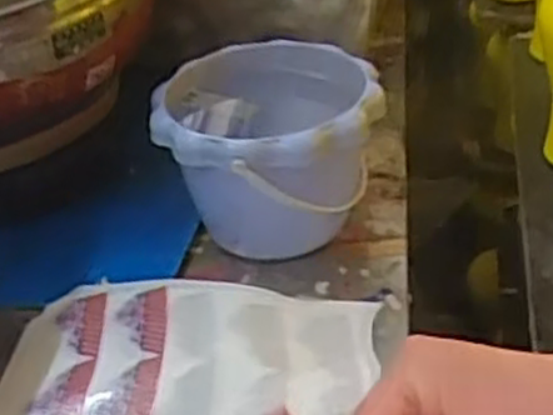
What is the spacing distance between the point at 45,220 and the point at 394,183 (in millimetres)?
280

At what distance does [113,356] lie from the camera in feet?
1.989

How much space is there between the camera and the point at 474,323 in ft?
3.790

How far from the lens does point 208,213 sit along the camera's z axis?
0.693 meters

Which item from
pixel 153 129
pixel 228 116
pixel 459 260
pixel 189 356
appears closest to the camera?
pixel 189 356

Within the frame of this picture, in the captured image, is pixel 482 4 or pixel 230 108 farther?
pixel 482 4

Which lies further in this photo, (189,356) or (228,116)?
(228,116)

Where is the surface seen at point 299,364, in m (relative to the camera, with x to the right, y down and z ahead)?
(0.014, 0.097, 0.595)

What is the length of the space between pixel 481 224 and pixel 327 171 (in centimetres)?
63.6

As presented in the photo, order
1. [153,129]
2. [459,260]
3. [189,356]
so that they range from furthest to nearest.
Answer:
[459,260]
[153,129]
[189,356]

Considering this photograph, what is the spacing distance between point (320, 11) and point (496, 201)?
0.499 m

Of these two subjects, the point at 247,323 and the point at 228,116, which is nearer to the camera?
the point at 247,323

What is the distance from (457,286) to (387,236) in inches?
20.80

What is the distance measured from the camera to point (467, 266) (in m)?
1.209

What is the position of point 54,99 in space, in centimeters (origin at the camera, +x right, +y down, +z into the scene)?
(-15.3, -7.5, 64.9)

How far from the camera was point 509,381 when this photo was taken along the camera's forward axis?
384 millimetres

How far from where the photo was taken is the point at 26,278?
715 mm

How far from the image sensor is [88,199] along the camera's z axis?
2.524 ft

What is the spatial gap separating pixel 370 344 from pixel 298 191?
10.7 centimetres

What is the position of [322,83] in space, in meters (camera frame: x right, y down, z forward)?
(0.034, -0.094, 0.721)

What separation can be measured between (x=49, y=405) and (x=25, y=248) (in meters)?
0.190

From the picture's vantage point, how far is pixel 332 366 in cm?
59.4

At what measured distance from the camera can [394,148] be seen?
807mm
